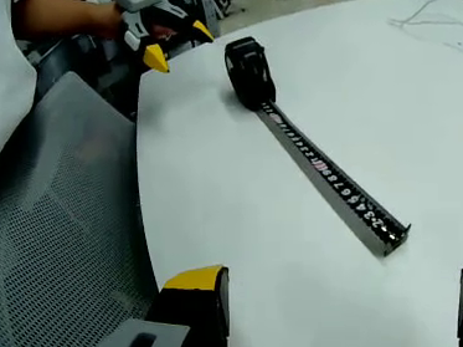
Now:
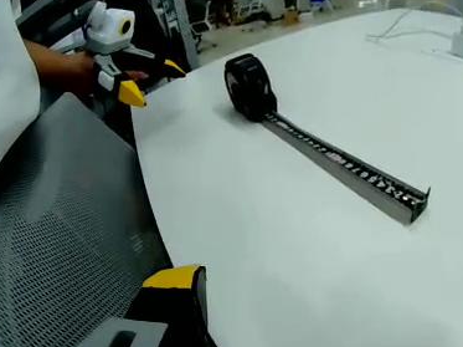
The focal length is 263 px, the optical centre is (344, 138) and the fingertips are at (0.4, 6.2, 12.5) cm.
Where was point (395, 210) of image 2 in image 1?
[370, 240]
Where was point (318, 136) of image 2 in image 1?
[308, 136]
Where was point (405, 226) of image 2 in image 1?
[378, 259]
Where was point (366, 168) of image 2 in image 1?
[350, 184]
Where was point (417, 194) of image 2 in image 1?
[396, 226]
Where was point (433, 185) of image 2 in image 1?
[419, 216]
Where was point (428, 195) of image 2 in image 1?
[408, 231]
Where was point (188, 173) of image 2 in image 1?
[175, 162]
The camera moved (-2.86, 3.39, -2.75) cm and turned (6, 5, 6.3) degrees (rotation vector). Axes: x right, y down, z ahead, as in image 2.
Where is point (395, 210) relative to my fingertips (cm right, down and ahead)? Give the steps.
In image 1: (370, 240)
Lens distortion: small
Corrected for the turn = (370, 240) rotated by (-6, -5, -6.3) degrees = (361, 270)
Parallax in y = 270 - 210 = 60 px
Pixels from centre = 270 - 138 = 132 px
Depth = (focal length × move down - pixels from centre × move ahead) / parallax = (263 × 3.39 - 132 × (-2.75)) / 60 = (891.57 - (-363)) / 60 = 1254.57 / 60 = 20.9 cm
Right of the camera ≈ 4.2 cm
Down from the camera ≈ 6.0 cm
From the fingertips = (right, down, depth) - fingertips = (4.2, 6.0, 20.9) - (0.4, 6.2, 12.5) = (3.8, -0.2, 8.4) cm
Would closing now pinch that exact spot? no
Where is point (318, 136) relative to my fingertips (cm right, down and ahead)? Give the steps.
In image 1: (308, 136)
Lens distortion: small
Corrected for the turn = (308, 136) rotated by (-6, -5, -6.3) degrees = (286, 169)
Parallax in y = 169 - 136 = 33 px
Pixels from centre = 169 - 138 = 31 px
Depth = (focal length × move down - pixels from centre × move ahead) / parallax = (263 × 3.39 - 31 × (-2.75)) / 33 = (891.57 - (-85.25)) / 33 = 976.82 / 33 = 29.6 cm
Right of the camera = (x - centre x) × depth / focal length = (318 - 344) × 29.6 / 263 = -2.9 cm
Down from the camera = (y - centre y) × depth / focal length = (136 - 138) × 29.6 / 263 = -0.2 cm
From the fingertips = (right, down, depth) - fingertips = (-2.9, -0.2, 29.6) - (0.4, 6.2, 12.5) = (-3.3, -6.4, 17.1) cm
Would closing now pinch that exact spot? no
